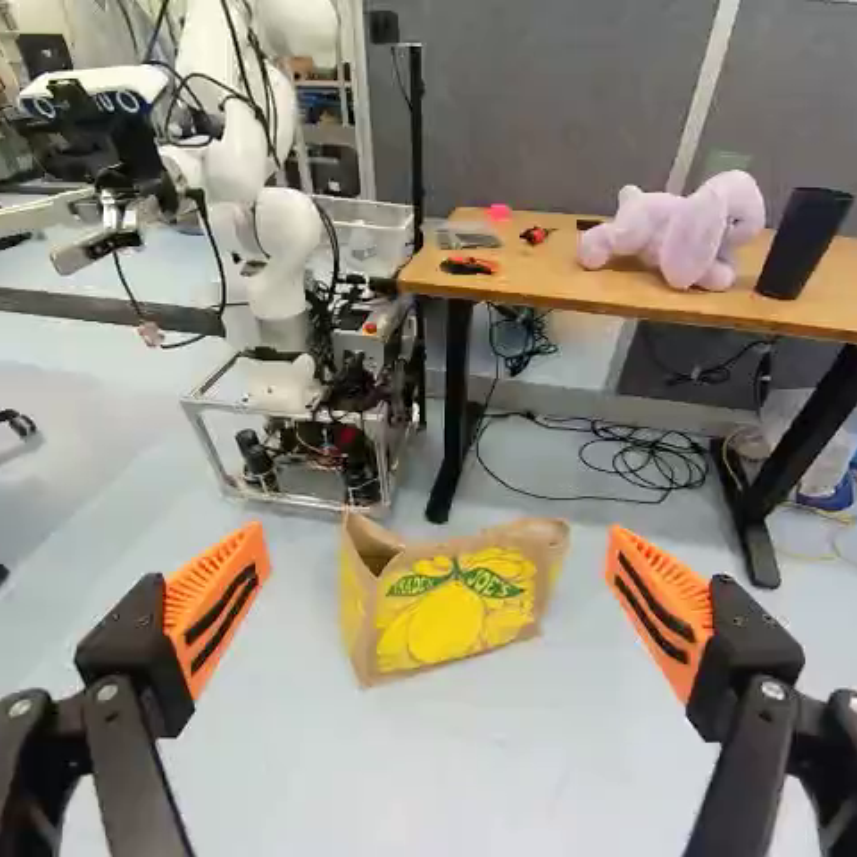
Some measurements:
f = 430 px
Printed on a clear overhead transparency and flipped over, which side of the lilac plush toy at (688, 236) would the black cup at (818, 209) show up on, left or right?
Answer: left
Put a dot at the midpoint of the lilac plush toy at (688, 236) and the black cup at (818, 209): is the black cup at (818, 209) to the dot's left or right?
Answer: right
